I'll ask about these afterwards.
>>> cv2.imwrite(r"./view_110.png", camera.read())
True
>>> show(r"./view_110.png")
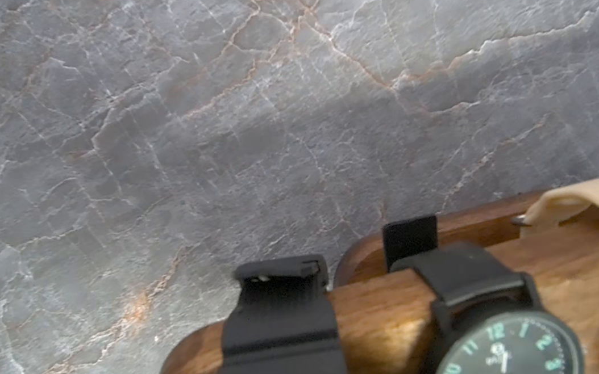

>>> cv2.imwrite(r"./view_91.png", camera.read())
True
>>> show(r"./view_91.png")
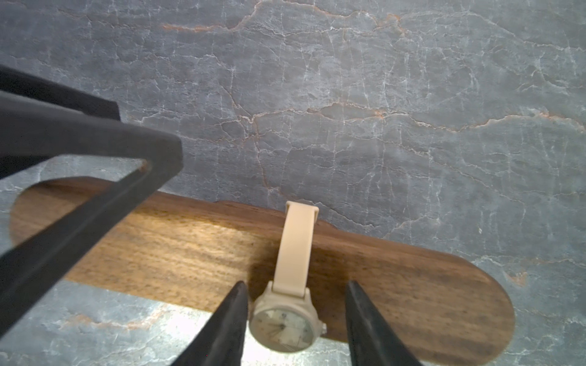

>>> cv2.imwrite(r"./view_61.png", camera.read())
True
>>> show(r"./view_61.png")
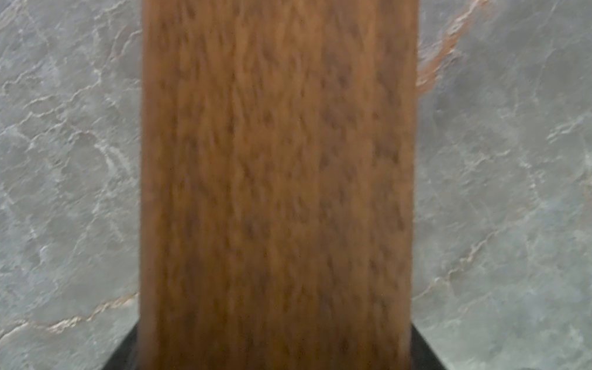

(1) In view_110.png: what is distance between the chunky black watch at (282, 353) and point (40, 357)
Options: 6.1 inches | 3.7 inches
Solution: 6.1 inches
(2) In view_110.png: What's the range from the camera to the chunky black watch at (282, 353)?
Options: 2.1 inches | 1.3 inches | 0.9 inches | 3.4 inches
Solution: 3.4 inches
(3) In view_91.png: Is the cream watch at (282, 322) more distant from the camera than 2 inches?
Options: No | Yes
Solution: Yes
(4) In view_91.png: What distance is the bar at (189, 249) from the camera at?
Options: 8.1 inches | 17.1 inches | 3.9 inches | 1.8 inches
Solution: 3.9 inches
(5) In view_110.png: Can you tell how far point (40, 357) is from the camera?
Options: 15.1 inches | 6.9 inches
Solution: 6.9 inches
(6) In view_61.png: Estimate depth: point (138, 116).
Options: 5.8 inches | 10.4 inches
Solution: 5.8 inches
